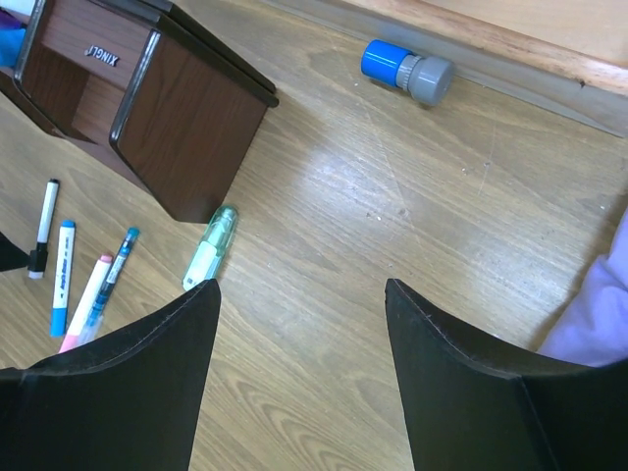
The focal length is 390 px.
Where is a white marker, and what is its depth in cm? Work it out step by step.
Pixel: (66, 233)
Edges: (57, 336), (68, 221)
Apparent span = sqrt((68 - 57)**2 + (336 - 221)**2) = 116 px
Real span ~ 12.3 cm
Distance = focal length * real span / apparent span = 390 * 12.3 / 116 = 41.4 cm
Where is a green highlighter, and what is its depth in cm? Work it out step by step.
Pixel: (217, 239)
Edges: (199, 244), (224, 255)
Apparent span = sqrt((224 - 199)**2 + (255 - 244)**2) = 27 px
Real span ~ 2.4 cm
Distance = focal length * real span / apparent span = 390 * 2.4 / 27 = 34.7 cm
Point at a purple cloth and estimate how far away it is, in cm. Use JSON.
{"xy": [590, 334], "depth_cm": 23.4}
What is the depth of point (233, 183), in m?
0.354
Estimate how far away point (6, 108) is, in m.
0.459
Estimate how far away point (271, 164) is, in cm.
34.2
